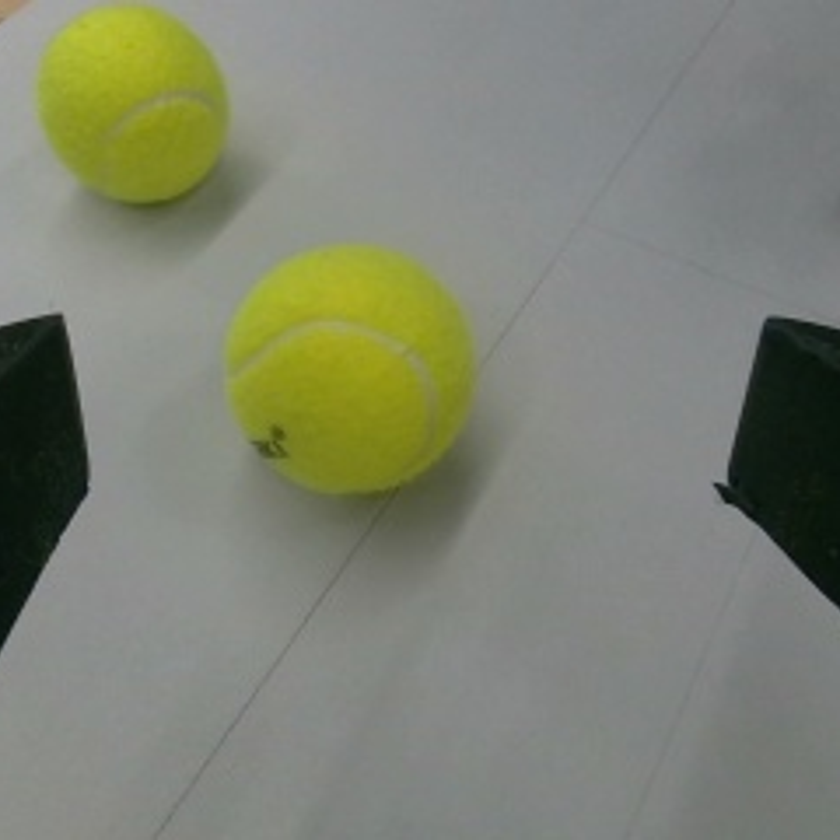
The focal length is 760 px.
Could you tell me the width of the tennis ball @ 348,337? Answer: I'd put it at 2.4 inches.
